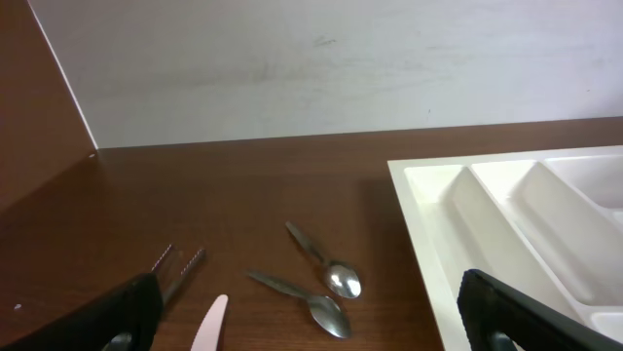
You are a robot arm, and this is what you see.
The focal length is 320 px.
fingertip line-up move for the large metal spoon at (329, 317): Right 1.5 centimeters and down 15.3 centimeters
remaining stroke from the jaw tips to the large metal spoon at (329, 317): 11.7 centimeters
